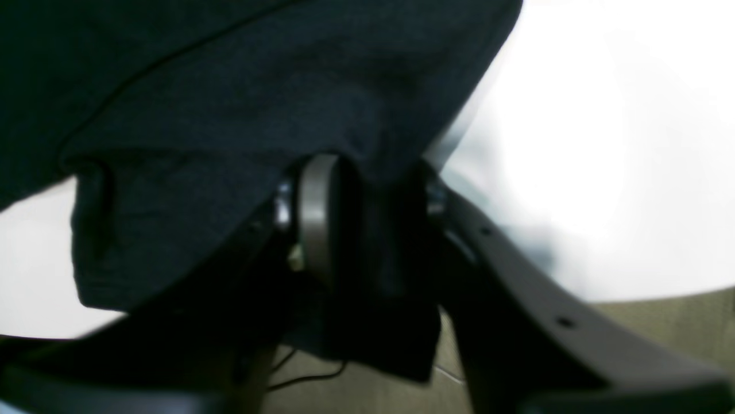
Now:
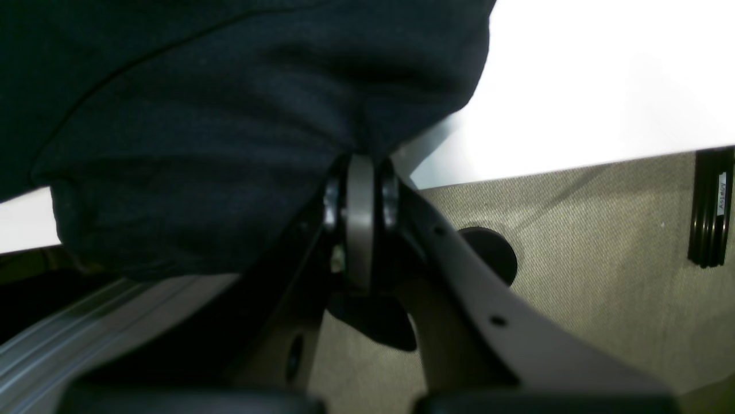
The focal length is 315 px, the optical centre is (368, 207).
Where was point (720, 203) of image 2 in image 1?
out of view
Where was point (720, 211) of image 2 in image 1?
out of view
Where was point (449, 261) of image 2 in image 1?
on the gripper
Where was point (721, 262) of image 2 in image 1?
out of view
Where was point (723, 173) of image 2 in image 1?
out of view
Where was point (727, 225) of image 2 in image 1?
out of view
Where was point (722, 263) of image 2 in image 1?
out of view
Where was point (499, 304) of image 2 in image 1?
on the gripper
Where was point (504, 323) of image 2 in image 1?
on the gripper
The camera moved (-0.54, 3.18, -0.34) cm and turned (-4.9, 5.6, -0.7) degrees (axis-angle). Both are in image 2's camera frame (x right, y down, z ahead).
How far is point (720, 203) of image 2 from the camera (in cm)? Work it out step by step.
In image 1: out of view, so can't triangulate
Depth ~ 72.8 cm
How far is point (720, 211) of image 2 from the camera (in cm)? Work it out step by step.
In image 1: out of view, so can't triangulate
Depth ~ 73.2 cm
